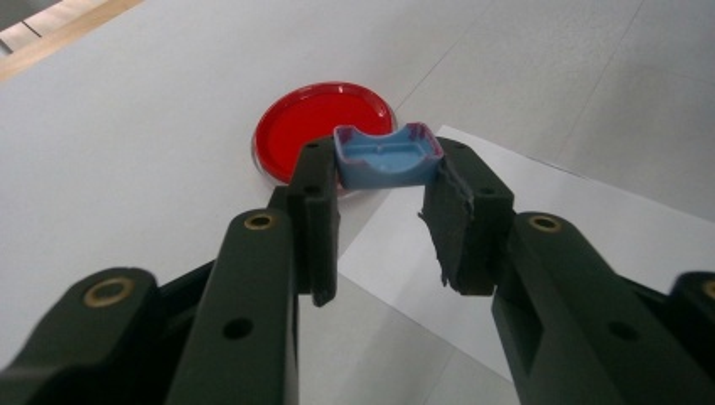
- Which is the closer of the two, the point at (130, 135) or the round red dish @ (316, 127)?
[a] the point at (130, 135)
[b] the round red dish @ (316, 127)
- b
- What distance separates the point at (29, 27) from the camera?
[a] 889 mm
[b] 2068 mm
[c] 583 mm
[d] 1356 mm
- d
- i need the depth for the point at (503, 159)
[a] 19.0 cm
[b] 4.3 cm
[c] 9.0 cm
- a
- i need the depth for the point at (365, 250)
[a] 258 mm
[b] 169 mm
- b
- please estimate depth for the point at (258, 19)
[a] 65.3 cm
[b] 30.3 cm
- b
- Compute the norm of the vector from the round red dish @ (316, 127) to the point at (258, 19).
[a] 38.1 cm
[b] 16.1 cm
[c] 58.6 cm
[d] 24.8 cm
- b
